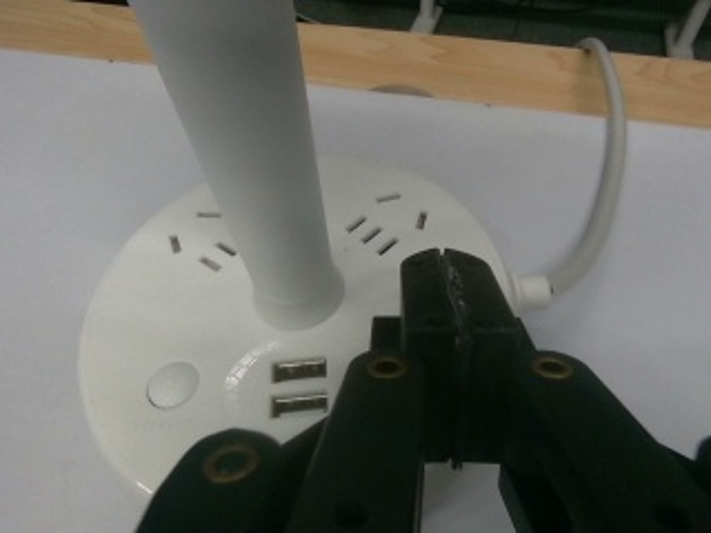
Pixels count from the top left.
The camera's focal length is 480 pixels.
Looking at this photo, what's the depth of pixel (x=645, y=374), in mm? Roughly 142mm.
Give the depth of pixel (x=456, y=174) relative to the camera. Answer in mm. Roughly 202mm.
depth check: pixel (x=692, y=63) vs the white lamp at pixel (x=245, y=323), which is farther Pixel (x=692, y=63).
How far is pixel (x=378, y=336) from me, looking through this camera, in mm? Roughly 90mm.
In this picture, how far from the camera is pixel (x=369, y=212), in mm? Roughly 150mm.
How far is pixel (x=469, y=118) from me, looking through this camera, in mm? Roughly 224mm.
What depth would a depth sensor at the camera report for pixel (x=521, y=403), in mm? Roughly 68mm.
